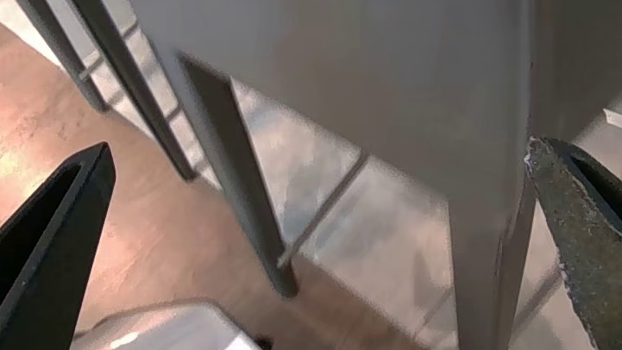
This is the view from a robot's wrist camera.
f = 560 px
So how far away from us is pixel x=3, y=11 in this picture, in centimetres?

Roughly 168.1 cm.

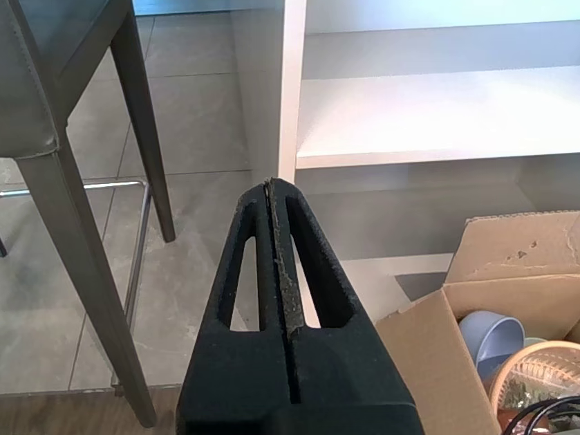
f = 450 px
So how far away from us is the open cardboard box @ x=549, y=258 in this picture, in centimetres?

Roughly 64.2 cm.

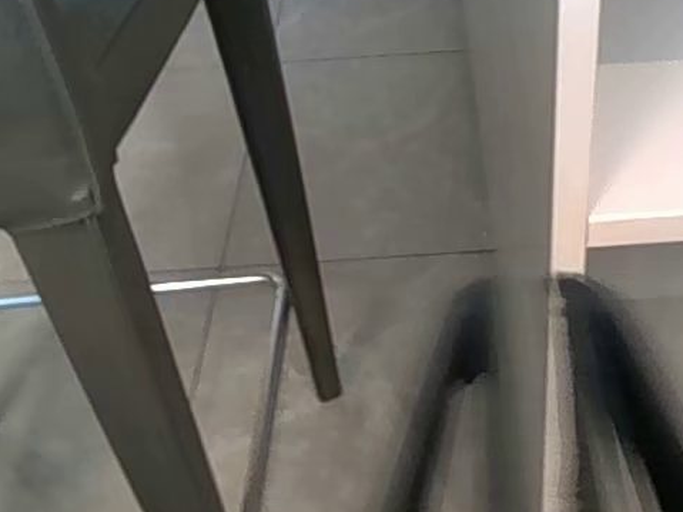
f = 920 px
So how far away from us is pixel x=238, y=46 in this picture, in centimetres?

Roughly 74.7 cm.

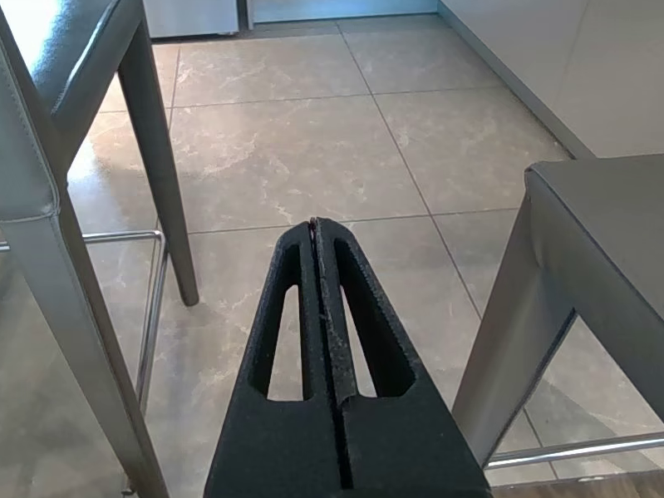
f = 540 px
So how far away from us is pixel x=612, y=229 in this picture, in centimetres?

Roughly 27.7 cm.

